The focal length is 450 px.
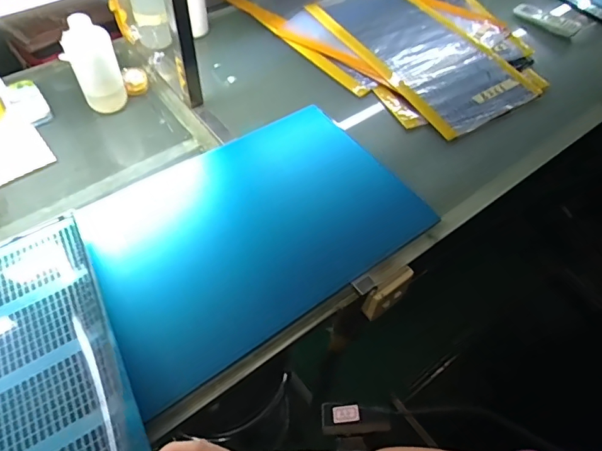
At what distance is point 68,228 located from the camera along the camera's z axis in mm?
652

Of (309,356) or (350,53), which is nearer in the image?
(350,53)

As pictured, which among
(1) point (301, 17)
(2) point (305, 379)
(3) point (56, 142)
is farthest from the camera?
(2) point (305, 379)

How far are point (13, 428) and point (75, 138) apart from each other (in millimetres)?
523

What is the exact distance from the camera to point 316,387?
1.238 metres

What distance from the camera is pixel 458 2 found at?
1.292 metres

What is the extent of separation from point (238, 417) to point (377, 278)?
41.4 cm

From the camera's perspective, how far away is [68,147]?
82.8 centimetres

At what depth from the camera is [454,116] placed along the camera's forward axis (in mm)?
914

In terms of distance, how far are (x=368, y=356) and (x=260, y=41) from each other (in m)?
0.836

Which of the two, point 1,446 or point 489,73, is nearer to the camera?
point 1,446

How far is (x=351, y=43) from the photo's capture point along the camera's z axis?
3.403 feet

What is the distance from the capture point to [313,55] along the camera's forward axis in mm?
1031

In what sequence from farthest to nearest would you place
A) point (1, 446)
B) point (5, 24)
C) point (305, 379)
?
1. point (5, 24)
2. point (305, 379)
3. point (1, 446)

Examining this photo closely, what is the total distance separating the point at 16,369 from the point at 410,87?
86.2 cm

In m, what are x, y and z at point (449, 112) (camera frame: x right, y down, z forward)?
(0.303, -0.231, 0.918)

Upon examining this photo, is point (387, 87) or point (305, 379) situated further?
point (305, 379)

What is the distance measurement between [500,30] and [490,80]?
0.557 ft

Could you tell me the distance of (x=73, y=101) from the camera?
889 millimetres

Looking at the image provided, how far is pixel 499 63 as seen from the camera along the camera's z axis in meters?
1.056

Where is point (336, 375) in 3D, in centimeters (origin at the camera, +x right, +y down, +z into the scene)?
(9.9, 41.7, 124.9)

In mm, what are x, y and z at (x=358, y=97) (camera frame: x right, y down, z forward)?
(124, -276, 968)

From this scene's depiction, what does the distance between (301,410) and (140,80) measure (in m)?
0.903
